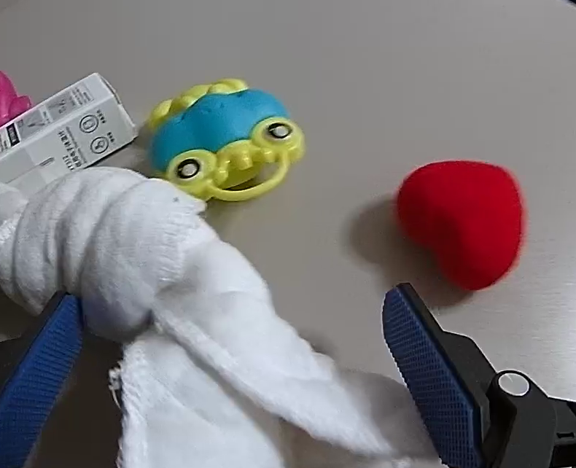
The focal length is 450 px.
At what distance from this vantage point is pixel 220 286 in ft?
0.323

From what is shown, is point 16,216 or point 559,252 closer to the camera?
point 16,216

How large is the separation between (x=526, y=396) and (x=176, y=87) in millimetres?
196

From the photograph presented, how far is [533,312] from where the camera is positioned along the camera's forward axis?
0.141 metres

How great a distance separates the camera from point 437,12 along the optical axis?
0.770 ft

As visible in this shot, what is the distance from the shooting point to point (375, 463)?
3.63 inches

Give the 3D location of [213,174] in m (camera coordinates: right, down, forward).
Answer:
(-0.025, -0.020, 0.149)

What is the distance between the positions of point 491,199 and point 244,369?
0.322 feet

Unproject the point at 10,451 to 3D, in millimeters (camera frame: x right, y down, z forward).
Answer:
(-49, 43, 65)

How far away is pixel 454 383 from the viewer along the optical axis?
0.268 feet

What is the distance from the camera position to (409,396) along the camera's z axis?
10.0cm

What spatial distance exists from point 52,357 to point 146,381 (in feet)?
0.082

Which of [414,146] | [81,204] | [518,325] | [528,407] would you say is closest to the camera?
[528,407]

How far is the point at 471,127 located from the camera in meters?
0.186

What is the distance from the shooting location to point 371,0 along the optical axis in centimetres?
24.3

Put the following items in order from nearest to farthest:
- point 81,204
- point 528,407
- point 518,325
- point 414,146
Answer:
point 528,407 → point 81,204 → point 518,325 → point 414,146

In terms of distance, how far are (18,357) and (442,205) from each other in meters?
0.125

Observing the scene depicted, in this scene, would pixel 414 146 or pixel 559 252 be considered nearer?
pixel 559 252

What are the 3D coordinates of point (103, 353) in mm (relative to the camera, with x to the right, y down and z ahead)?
(-61, 42, 139)

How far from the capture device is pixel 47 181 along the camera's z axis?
6.68 inches

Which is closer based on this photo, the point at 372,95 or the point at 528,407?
the point at 528,407

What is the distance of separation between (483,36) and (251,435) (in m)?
0.237

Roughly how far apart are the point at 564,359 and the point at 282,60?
0.607ft
